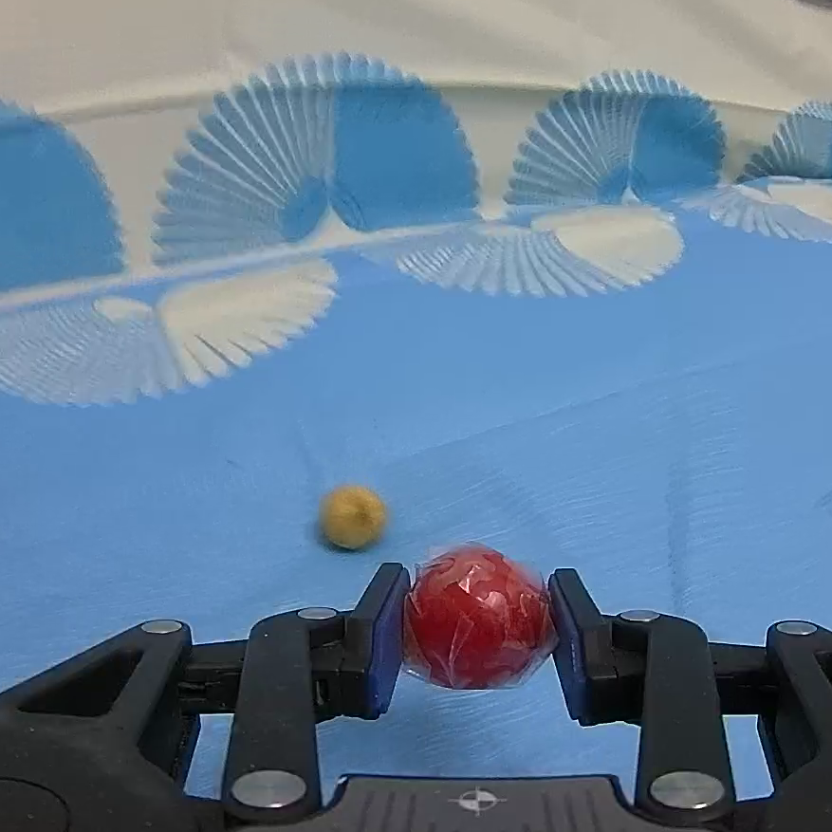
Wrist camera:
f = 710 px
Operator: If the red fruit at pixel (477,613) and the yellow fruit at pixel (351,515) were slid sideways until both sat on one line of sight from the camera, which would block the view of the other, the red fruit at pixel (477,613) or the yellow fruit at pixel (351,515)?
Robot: the red fruit
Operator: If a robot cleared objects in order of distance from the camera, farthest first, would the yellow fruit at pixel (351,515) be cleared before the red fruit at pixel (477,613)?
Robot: yes
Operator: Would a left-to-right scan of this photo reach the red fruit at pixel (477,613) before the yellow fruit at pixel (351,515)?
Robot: no
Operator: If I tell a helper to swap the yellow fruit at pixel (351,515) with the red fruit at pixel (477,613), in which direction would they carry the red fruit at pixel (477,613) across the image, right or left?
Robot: left
